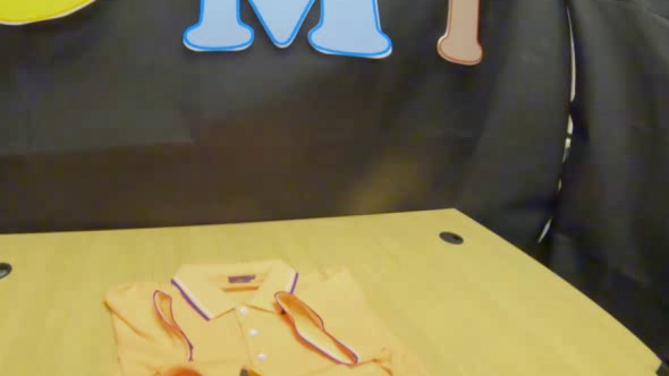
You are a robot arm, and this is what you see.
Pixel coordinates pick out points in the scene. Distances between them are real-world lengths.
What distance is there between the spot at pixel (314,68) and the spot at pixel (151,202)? 39.2 cm
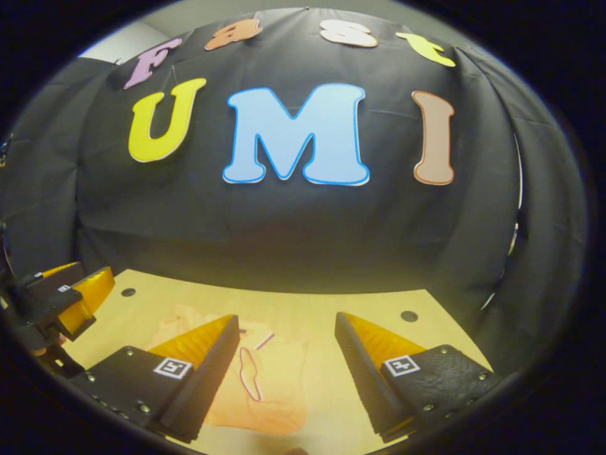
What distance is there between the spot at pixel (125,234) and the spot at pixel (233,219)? 44.9 cm
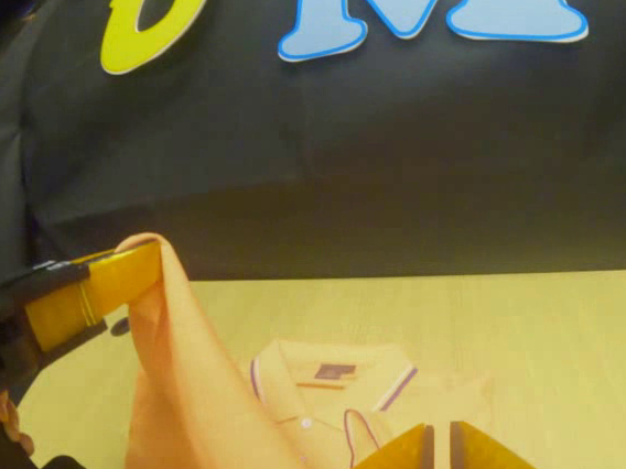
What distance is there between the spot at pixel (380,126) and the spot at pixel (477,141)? 11.6 cm
